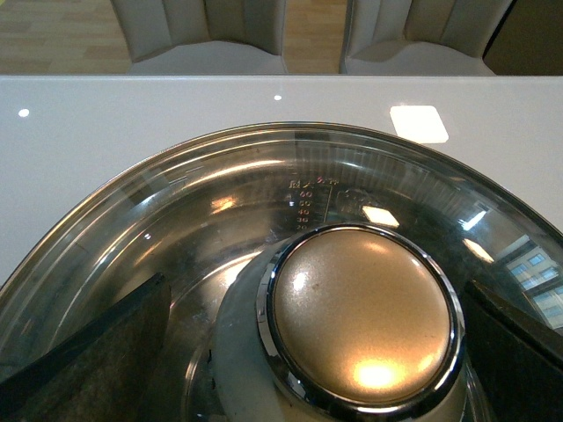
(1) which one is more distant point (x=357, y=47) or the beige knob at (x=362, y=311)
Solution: That's point (x=357, y=47).
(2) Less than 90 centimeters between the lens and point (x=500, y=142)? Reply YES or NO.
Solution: YES
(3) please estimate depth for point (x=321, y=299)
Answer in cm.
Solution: That's 7.5 centimeters.
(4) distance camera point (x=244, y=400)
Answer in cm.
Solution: Its depth is about 8.1 centimeters.
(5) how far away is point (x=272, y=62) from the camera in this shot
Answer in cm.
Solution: Point (x=272, y=62) sits about 101.1 centimeters away.
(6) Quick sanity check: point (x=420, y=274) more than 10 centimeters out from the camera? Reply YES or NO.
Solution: NO
